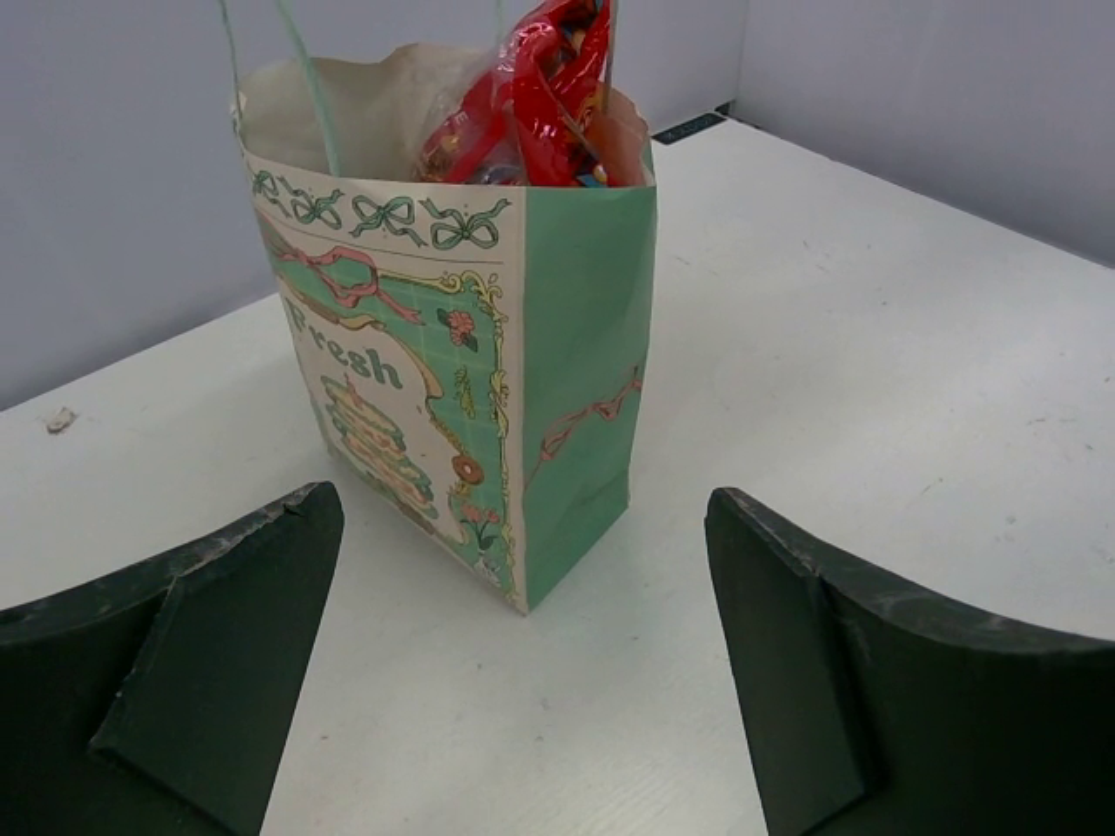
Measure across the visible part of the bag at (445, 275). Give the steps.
Actual span: about 27.8 cm
Edges: (236, 103), (634, 430)
Apparent span = sqrt((634 - 236)^2 + (430 - 103)^2) = 515 px
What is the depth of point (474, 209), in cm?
24.8
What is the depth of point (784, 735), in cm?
10.0
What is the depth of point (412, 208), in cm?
26.0
